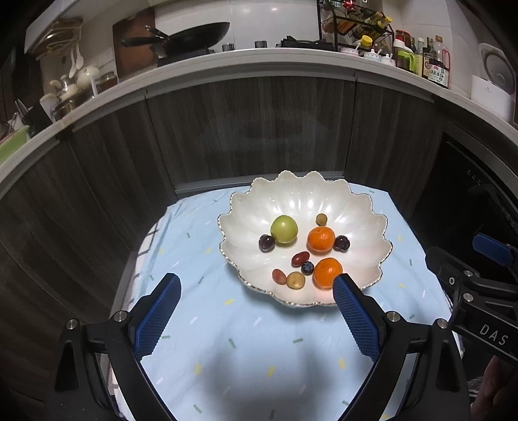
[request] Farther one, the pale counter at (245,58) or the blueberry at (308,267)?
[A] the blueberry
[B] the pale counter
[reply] [B]
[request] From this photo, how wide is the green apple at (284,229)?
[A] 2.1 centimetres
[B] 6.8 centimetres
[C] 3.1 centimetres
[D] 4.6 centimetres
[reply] [D]
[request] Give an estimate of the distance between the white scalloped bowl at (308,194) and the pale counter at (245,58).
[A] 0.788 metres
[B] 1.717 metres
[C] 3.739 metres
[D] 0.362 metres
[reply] [D]
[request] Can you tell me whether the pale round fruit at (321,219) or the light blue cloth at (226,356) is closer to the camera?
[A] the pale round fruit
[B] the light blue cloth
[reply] [B]
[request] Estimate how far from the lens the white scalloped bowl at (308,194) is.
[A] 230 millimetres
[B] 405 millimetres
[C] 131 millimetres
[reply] [B]
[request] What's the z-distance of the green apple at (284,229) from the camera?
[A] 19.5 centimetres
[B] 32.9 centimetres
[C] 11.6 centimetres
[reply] [B]
